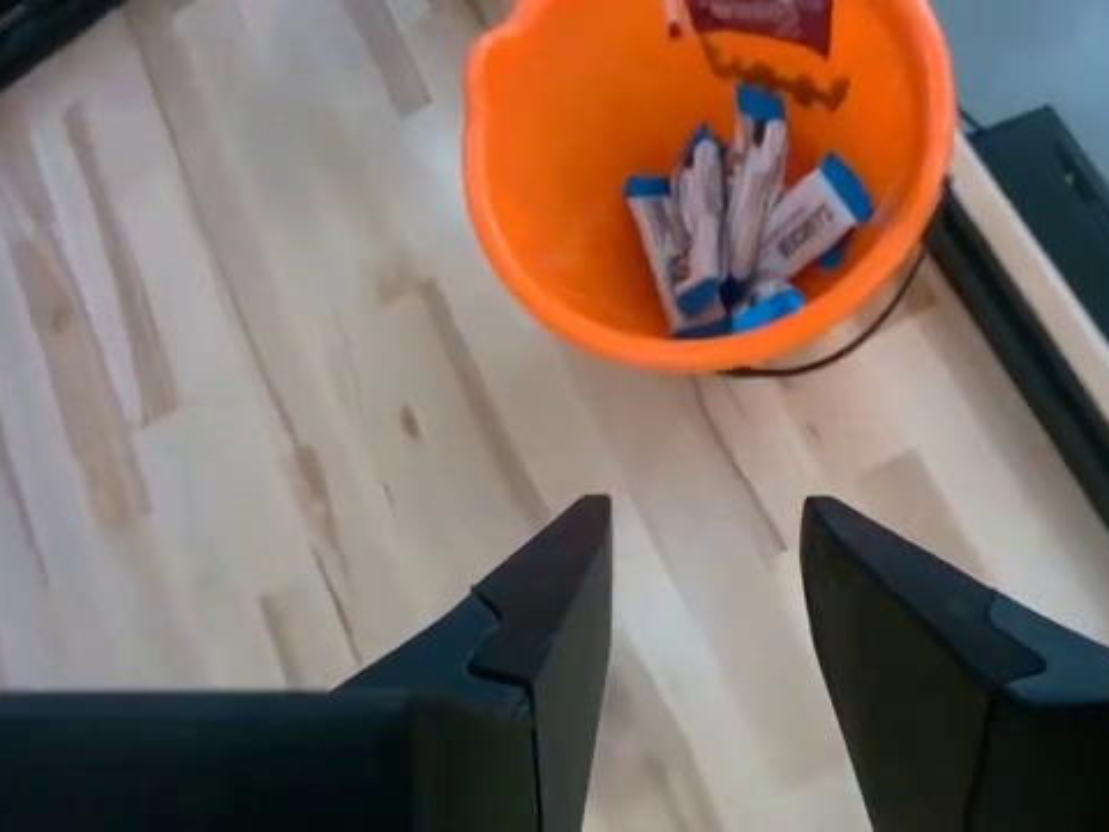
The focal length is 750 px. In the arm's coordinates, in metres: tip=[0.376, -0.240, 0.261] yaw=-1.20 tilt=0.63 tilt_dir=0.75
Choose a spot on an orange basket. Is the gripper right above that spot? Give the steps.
Orange basket: pixel (599, 72)
Going straight down, the gripper lands at: (820, 565)
Error right in the image ≈ -0.075 m
Error up in the image ≈ 0.199 m
Image right, in the arm's axes = (cos(yaw), sin(yaw)) = (cos(-1.20), sin(-1.20)) = (0.362, -0.932)
Image up, in the arm's axes = (-sin(yaw), cos(yaw)) = (0.932, 0.362)
Move = error right × image right + error up × image up = -0.075 × (0.362, -0.932) + 0.199 × (0.932, 0.362) = (0.158, 0.142) m
New position = tip + move = (0.376, -0.240) + (0.158, 0.142) = (0.534, -0.098) m
Distance to move = √(0.158² + 0.142²) = 0.212 m
Lined up (within 0.02 m)? 0.212 ≥ 0.02, so no
